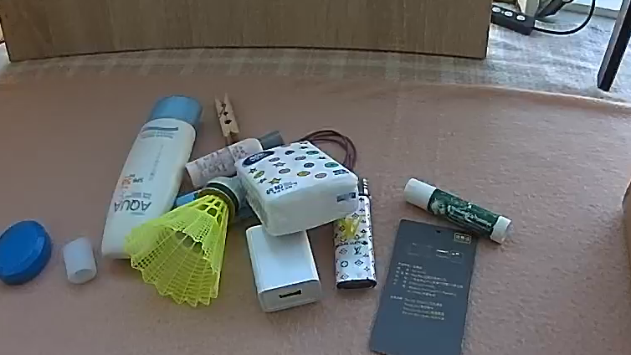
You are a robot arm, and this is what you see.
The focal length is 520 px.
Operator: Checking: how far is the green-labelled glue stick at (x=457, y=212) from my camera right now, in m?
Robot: 0.315 metres
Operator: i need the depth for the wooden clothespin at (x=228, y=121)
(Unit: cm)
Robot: 38.1 centimetres
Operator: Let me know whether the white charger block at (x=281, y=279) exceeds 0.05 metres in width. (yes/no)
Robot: No
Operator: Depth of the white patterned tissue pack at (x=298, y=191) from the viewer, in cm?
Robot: 27.4 centimetres
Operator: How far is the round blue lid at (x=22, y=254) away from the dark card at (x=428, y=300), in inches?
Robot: 10.8 inches
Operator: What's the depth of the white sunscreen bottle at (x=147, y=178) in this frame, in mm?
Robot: 320 millimetres
